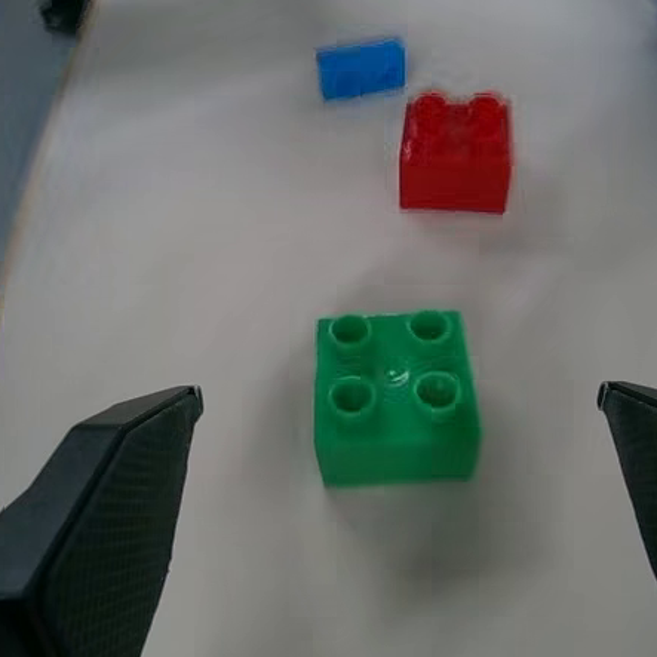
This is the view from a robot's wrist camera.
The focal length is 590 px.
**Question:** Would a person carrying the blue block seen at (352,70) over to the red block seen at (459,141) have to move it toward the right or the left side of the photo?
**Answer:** Right.

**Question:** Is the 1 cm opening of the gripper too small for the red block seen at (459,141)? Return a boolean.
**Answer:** True

